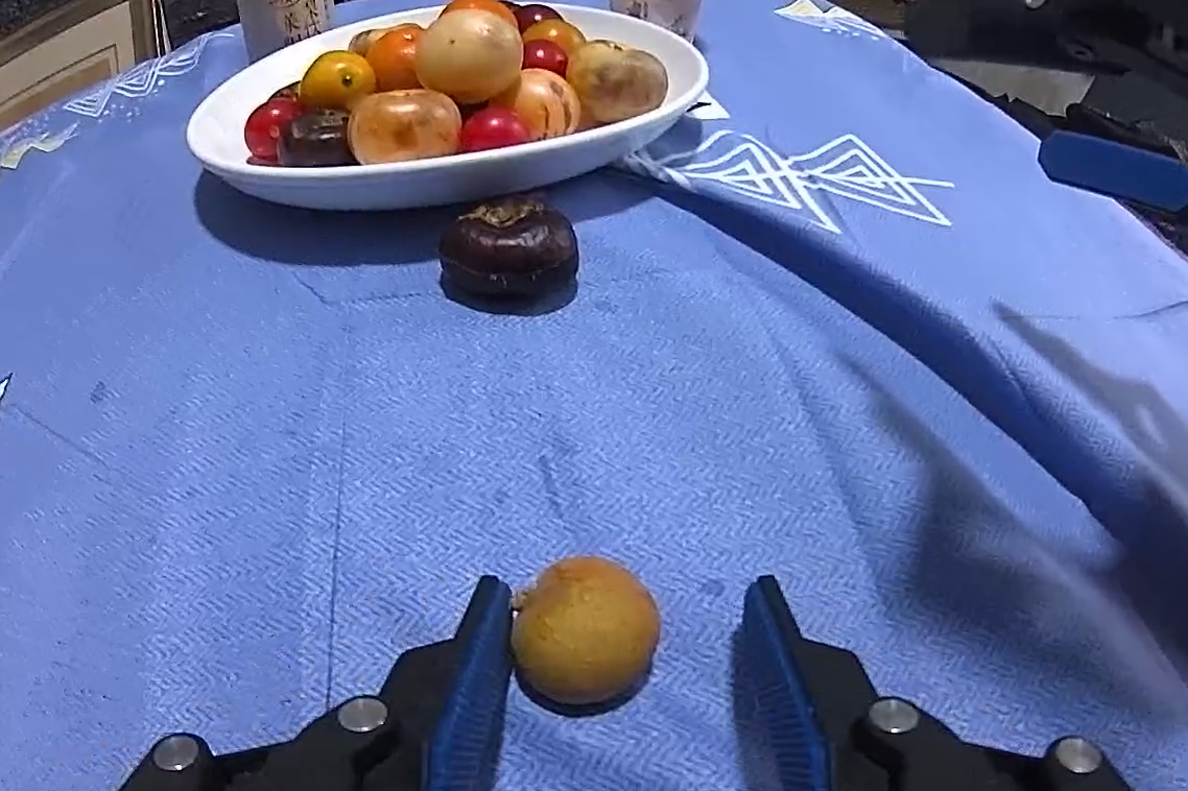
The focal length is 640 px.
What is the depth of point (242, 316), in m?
0.190
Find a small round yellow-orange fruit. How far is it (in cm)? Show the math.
Pixel: (587, 629)
Endpoints: (511, 627), (659, 640)
Size in pixels = sqrt((659 - 511)**2 + (640 - 627)**2) = 149 px
True size ~ 2.8 cm
Depth = focal length * true size / size in pixels = 640 * 2.8 / 149 = 12.0 cm
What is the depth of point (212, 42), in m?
0.382
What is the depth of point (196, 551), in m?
0.135
